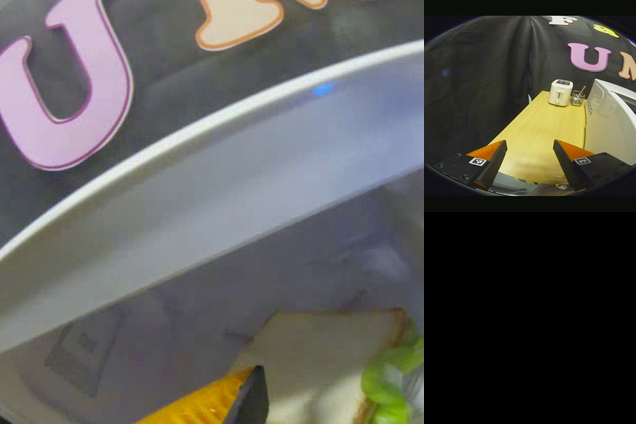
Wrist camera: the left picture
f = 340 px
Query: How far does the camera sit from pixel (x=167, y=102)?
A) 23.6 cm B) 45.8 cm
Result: B) 45.8 cm
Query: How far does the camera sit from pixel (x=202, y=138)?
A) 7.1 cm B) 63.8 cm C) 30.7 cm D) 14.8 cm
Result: A) 7.1 cm
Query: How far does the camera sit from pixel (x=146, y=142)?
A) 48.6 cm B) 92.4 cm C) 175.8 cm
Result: A) 48.6 cm
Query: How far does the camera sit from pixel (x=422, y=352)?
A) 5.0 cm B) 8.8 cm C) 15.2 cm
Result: C) 15.2 cm
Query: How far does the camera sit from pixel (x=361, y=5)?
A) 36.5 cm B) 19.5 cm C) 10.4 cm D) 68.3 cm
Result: A) 36.5 cm
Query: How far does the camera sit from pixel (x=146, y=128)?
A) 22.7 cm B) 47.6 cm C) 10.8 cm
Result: B) 47.6 cm
